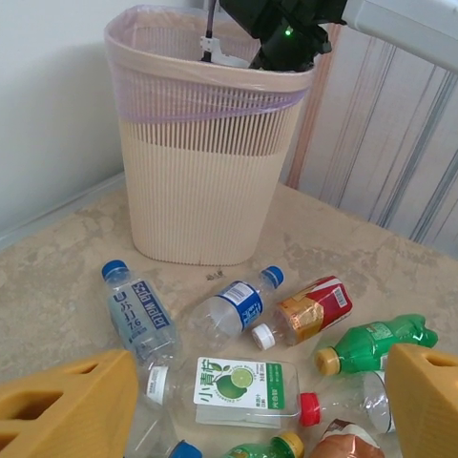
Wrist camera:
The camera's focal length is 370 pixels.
If the green bottle at (364, 347) were pushed directly away from the soda bottle at (223, 315), would it move to the left or right in the image?
Right.
If the green bottle at (364, 347) were knocked directly away from the soda bottle at (223, 315), would it slide toward the left or right edge of the picture?
Right.
Which of the soda bottle at (223, 315) or the beige bin at (206, 128) could be photographed in full against the smaller backdrop?
The soda bottle.
If each had a box made to fit it snugly and you swapped their boxes, which would rattle around loosely, the beige bin at (206, 128) or the soda bottle at (223, 315)?
The soda bottle.
